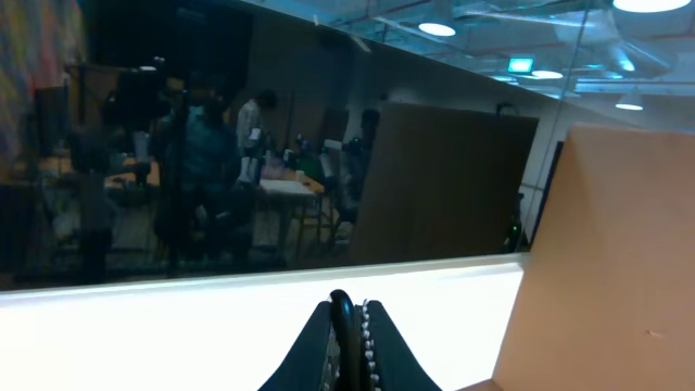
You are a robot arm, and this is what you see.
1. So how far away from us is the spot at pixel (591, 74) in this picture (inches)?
~35.9 inches
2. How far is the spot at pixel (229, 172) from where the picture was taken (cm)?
~57.7 centimeters
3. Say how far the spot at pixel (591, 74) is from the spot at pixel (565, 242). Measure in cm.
~44.5 centimeters
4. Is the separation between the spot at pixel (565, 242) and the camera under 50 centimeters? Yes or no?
no
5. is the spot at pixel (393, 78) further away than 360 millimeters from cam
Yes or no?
yes
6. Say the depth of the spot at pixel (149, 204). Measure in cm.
~53.2 centimeters
